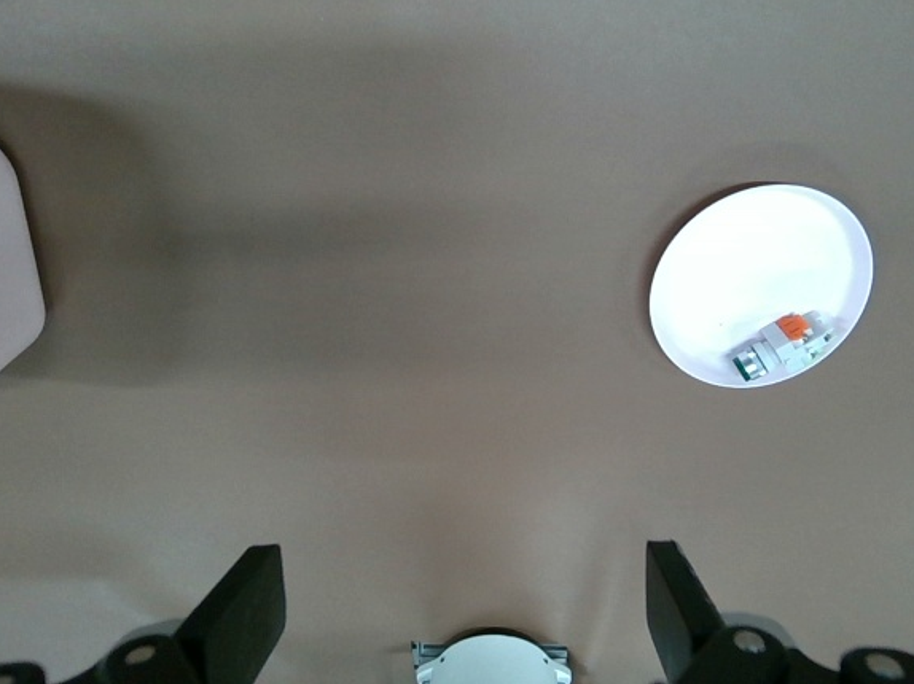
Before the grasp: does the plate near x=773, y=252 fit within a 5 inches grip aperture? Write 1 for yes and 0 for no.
0
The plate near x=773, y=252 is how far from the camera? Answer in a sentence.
The camera is separated from the plate near x=773, y=252 by 51.4 centimetres.
